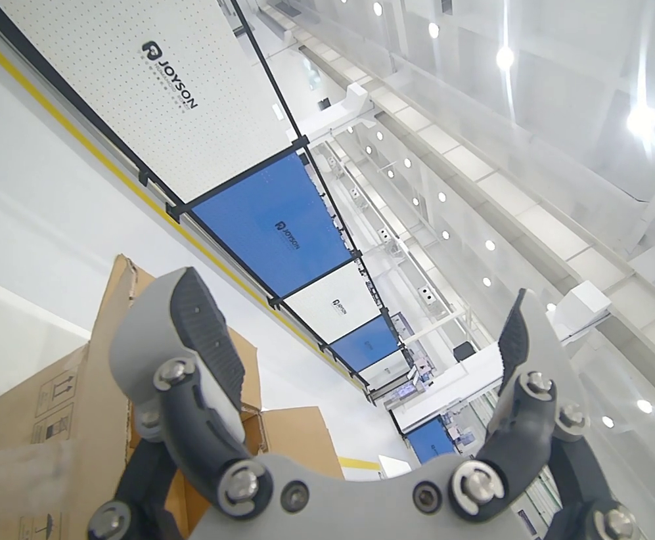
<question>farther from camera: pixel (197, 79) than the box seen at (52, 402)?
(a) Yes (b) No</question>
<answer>a</answer>
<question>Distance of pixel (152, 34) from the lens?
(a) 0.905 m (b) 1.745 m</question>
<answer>b</answer>
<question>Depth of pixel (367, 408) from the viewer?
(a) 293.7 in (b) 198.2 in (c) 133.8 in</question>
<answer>b</answer>
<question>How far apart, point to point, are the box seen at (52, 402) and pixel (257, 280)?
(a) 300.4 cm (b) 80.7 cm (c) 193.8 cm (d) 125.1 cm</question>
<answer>a</answer>
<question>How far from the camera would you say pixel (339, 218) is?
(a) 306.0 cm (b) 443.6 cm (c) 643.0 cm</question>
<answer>a</answer>
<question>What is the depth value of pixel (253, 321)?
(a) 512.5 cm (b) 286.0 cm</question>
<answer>b</answer>
